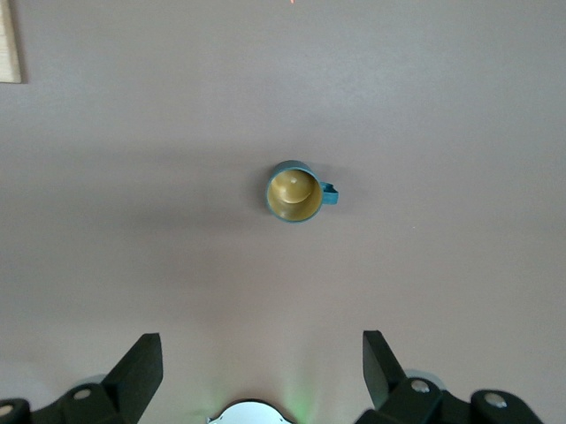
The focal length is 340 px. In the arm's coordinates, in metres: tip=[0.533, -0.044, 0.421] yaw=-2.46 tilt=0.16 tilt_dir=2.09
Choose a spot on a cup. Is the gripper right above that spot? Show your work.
Cup: at (295, 193)
Where the gripper would land: (282, 180)
Offset right in the image ≈ 0.022 m
Offset up in the image ≈ -0.023 m
Image right, in the arm's axes = (cos(yaw), sin(yaw)) = (cos(-2.46), sin(-2.46)) = (-0.777, -0.630)
Image up, in the arm's axes = (-sin(yaw), cos(yaw)) = (0.630, -0.777)
Move = offset right × image right + offset up × image up = 0.022 × (-0.777, -0.630) + (-0.023) × (0.630, -0.777) = (-0.032, 0.004) m
New position = tip + move = (0.533, -0.044) + (-0.032, 0.004) = (0.501, -0.040) m
Length of the move = √((-0.032)² + 0.004²) = 0.032 m
Lined up (within 0.02 m)? 0.032 ≥ 0.02, so no
